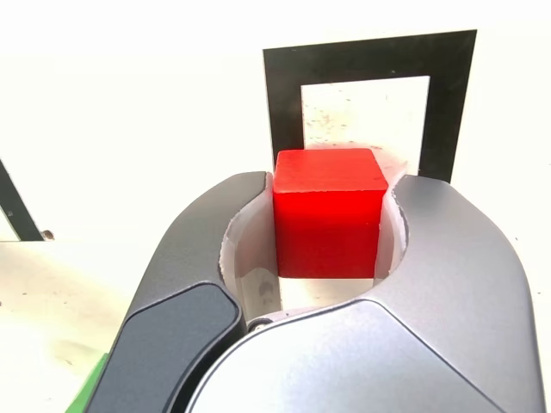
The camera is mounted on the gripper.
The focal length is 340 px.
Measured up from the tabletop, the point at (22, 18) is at 0.0 centimeters.
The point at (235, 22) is 0.0 centimeters above the tabletop.
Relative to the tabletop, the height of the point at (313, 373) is 14.4 centimeters.
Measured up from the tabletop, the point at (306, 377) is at 14.5 centimeters.
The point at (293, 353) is 14.1 centimeters above the tabletop.
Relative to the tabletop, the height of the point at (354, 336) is 13.8 centimeters.
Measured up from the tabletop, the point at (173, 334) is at 13.6 centimeters.
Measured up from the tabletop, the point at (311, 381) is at 14.5 centimeters.
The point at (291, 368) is 14.4 centimeters above the tabletop.
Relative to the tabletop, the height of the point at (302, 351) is 14.1 centimeters.
